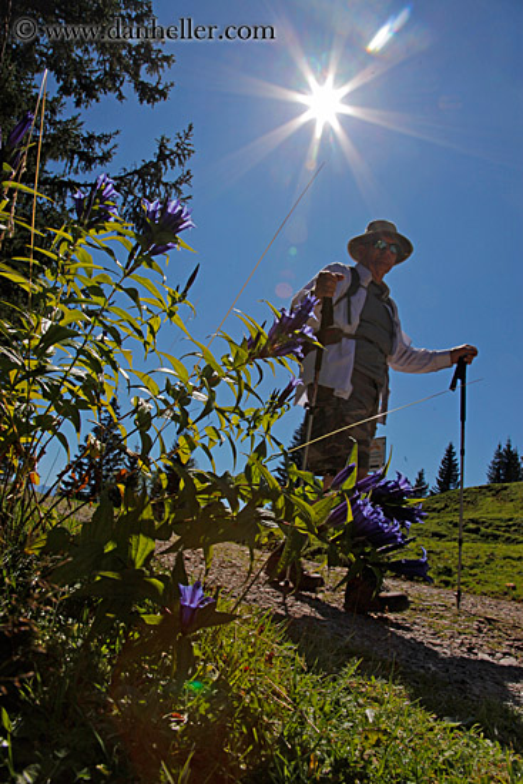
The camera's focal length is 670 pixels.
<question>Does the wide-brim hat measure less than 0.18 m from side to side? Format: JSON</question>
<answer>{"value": false}</answer>
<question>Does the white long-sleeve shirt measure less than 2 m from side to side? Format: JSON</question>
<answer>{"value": true}</answer>
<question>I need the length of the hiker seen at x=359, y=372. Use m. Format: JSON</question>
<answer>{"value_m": 1.87}</answer>
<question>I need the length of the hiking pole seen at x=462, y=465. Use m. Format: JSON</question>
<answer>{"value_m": 1.22}</answer>
